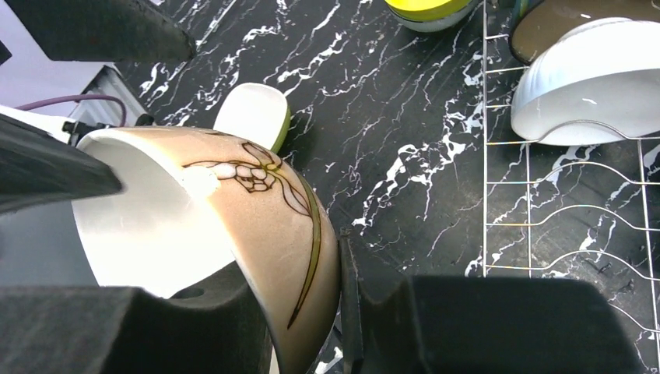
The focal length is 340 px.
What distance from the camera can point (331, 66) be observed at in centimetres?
46.0

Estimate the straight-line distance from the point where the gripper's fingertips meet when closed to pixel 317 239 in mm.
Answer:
45

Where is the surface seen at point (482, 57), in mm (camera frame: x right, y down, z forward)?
(175, -154, 387)

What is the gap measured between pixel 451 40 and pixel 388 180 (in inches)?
7.31

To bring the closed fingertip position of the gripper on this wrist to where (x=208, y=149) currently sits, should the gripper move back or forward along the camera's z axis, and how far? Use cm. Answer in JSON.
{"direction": "back", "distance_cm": 5.2}

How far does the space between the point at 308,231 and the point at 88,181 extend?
0.225 ft

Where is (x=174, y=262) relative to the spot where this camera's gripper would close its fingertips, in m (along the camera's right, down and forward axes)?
(-0.066, 0.016, 0.010)

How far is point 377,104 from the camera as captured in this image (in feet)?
1.388

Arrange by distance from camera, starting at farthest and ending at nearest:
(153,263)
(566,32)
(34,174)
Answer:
(566,32)
(153,263)
(34,174)

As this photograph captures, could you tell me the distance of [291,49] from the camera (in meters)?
0.492

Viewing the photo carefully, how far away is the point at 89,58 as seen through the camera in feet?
0.530

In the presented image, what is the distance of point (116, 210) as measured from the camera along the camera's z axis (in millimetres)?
144

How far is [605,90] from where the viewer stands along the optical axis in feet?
0.843

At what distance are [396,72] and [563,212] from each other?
9.53 inches

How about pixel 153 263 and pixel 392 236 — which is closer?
pixel 153 263

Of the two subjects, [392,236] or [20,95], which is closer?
[392,236]

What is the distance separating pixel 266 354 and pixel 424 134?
1.140 feet

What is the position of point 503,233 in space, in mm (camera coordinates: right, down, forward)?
(176, 43, 342)

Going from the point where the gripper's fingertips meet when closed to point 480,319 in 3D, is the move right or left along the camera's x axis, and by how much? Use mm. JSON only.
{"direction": "right", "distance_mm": 22}

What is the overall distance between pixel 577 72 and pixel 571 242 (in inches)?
6.88

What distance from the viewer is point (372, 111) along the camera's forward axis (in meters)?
0.424

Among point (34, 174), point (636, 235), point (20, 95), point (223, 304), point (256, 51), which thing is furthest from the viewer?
point (20, 95)

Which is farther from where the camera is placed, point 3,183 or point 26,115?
point 26,115

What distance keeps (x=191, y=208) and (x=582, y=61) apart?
0.844 ft

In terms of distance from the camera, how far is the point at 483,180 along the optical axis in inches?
14.14

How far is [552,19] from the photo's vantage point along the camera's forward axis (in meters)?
0.257

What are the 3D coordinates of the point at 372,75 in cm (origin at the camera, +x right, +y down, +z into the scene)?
(5.4, -14.8, 43.4)
